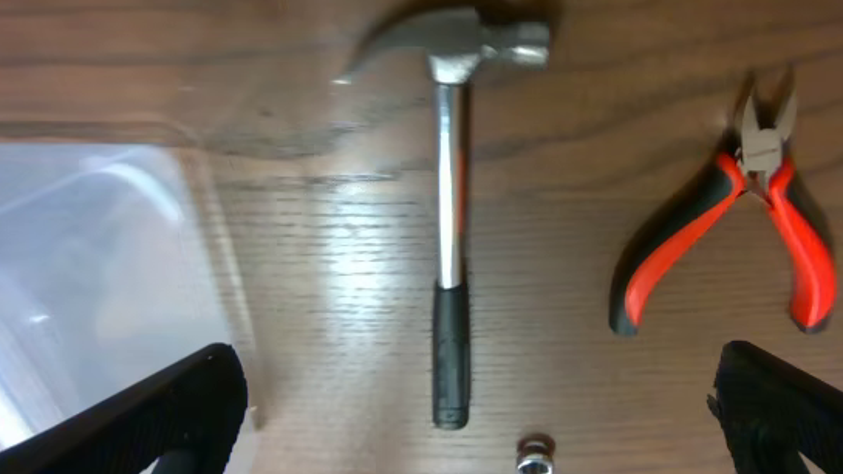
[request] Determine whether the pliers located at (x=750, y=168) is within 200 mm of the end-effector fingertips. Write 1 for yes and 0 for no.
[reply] 1
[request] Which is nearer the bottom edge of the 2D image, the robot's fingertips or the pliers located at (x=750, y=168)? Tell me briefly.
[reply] The robot's fingertips are nearer the bottom of the 2D image than the pliers located at (x=750, y=168).
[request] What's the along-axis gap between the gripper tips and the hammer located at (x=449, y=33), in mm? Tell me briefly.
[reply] 87 mm in the pointing direction.
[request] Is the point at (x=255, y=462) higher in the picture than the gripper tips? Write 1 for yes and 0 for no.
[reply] 0.
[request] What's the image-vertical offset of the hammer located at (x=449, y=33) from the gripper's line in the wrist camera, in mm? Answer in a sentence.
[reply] The hammer located at (x=449, y=33) is 54 mm up.
